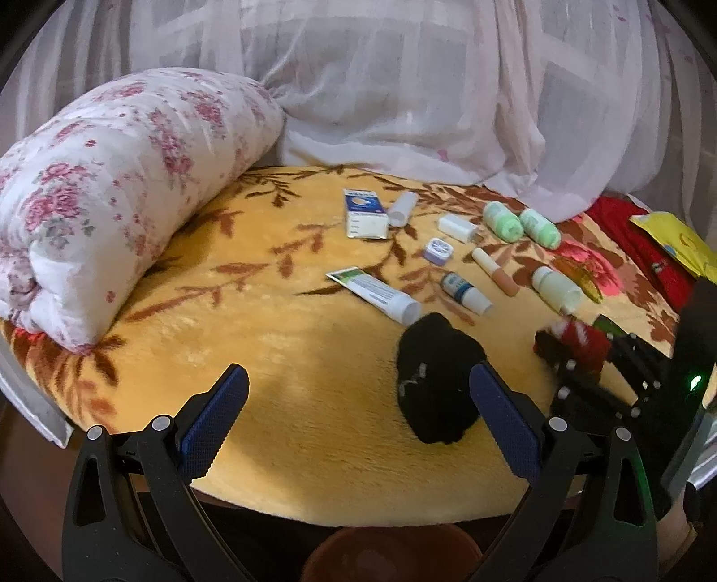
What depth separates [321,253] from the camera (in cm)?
32.3

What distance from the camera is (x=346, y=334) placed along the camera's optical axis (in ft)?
0.69

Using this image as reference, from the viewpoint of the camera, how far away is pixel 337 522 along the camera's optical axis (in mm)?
121

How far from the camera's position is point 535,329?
0.763 feet

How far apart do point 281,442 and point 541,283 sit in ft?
1.09

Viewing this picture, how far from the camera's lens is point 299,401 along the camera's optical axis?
0.515 ft

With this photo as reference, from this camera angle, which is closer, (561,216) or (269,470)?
(269,470)

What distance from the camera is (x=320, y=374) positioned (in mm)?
174

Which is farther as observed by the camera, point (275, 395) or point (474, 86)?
point (474, 86)

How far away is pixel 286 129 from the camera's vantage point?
0.60 meters

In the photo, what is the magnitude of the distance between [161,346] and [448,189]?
1.893 feet

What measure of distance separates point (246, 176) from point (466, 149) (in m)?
0.50

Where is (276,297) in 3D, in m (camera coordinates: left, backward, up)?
(0.076, -0.240, -0.006)

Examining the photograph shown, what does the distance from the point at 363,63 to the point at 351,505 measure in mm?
701

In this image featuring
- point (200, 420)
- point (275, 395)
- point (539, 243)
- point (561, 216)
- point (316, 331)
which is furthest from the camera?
point (561, 216)

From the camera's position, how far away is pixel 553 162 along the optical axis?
515 mm

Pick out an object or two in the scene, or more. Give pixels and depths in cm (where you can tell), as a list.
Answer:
- small bottle [465,293]: 26.6 cm
- brown pot [389,555]
- black cap [436,380]: 12.5 cm
- lilac case [438,250]: 32.6 cm
- box [363,220]: 33.7 cm
- tube [375,296]: 23.5 cm

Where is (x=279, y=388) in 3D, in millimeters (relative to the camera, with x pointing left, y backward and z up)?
(52, -162, -62)
